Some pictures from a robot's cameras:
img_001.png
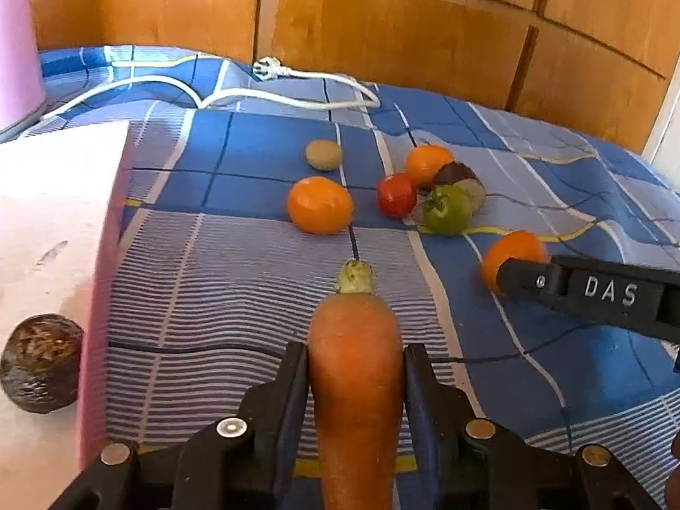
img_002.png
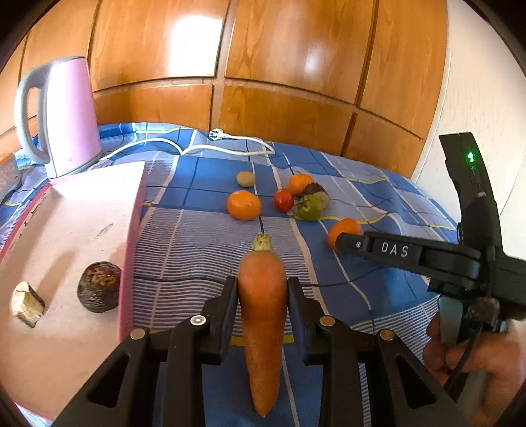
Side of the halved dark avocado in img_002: left.
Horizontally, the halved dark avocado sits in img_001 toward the left.
